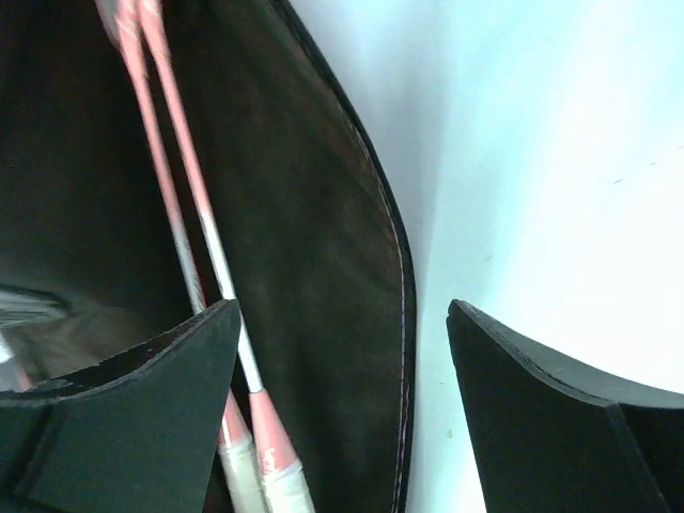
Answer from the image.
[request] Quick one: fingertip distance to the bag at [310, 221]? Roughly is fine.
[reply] 6 inches.
